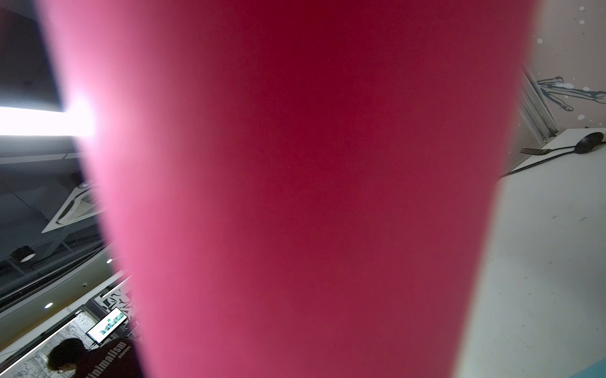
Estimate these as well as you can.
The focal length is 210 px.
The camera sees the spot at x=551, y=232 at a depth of 17.0 inches.
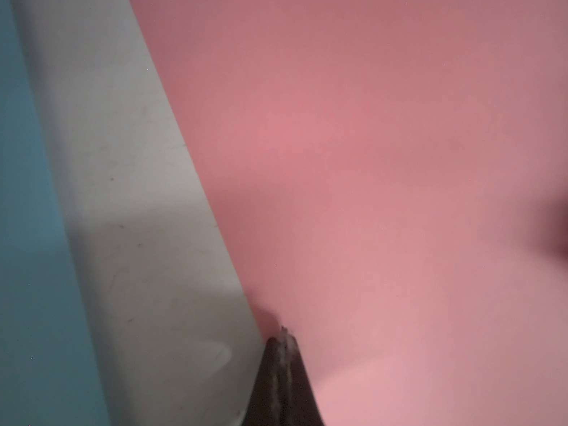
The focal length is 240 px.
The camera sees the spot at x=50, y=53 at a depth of 3.0 inches.
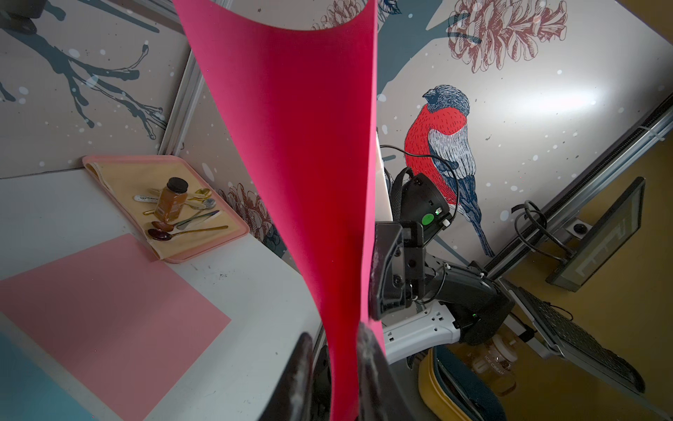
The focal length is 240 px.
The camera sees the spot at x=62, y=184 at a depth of 20.7 inches.
